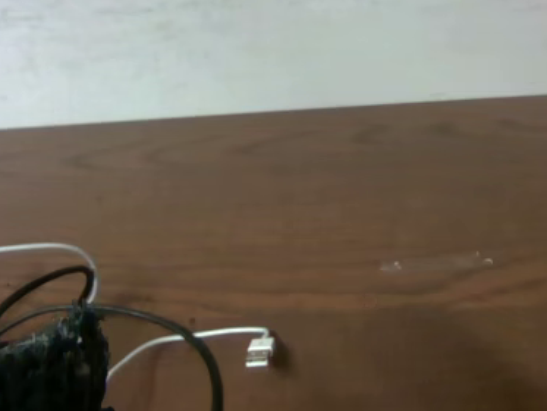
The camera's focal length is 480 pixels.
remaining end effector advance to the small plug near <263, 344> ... 0.16 m
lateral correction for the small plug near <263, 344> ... left
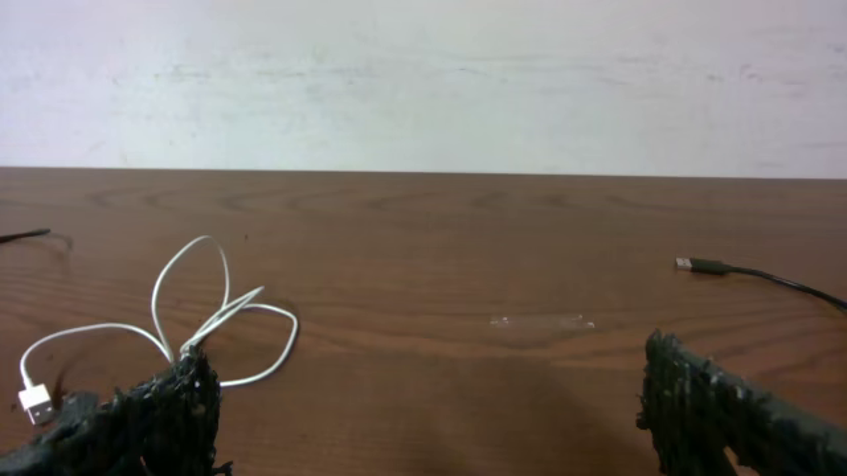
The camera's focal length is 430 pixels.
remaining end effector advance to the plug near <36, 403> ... 0.13 m
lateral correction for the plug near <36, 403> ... left
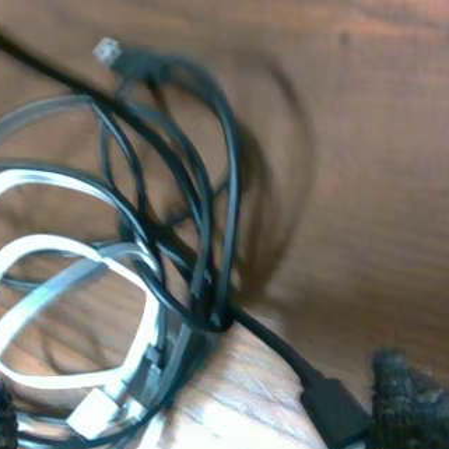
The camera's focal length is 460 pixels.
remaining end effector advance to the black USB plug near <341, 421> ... 0.02 m
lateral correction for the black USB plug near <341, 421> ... right
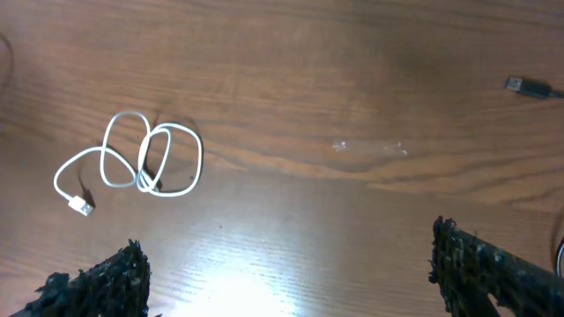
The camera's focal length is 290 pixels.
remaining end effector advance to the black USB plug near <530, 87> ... 0.24 m
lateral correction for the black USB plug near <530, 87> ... right
